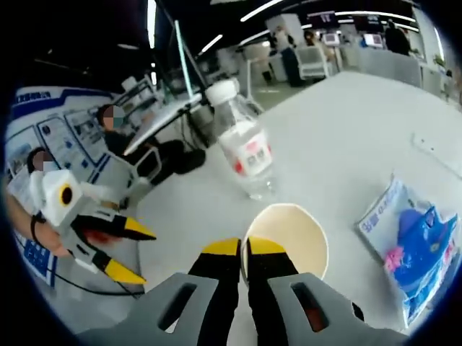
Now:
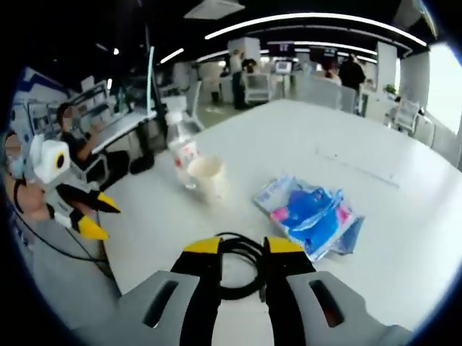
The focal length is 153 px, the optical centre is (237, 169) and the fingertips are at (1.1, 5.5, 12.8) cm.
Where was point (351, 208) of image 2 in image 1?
out of view
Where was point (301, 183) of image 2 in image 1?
[411, 196]
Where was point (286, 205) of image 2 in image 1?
[396, 237]
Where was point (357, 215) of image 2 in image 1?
out of view
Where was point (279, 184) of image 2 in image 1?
[390, 200]
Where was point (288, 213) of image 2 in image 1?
[402, 257]
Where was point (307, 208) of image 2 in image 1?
[422, 246]
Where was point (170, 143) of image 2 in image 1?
[222, 136]
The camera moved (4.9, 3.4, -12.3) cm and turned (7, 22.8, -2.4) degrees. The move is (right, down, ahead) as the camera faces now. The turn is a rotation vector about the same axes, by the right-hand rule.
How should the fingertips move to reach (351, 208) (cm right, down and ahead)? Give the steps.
Same point in image 1: out of view, so can't triangulate
Depth ≈ 23.8 cm
Right of the camera ≈ 22.9 cm
Down from the camera ≈ 8.0 cm
From the fingertips = (right, down, depth) - fingertips = (22.9, 8.0, 23.8) - (1.1, 5.5, 12.8) = (21.8, 2.5, 11.0) cm
Between the fingers? no
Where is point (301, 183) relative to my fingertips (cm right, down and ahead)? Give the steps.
Same point in image 1: (411, 196)
Lens distortion: too large to triangulate
Depth ≈ 30.0 cm
Right of the camera ≈ 13.2 cm
Down from the camera ≈ 3.0 cm
From the fingertips = (right, down, depth) - fingertips = (13.2, 3.0, 30.0) - (1.1, 5.5, 12.8) = (12.1, -2.5, 17.2) cm
Between the fingers? no
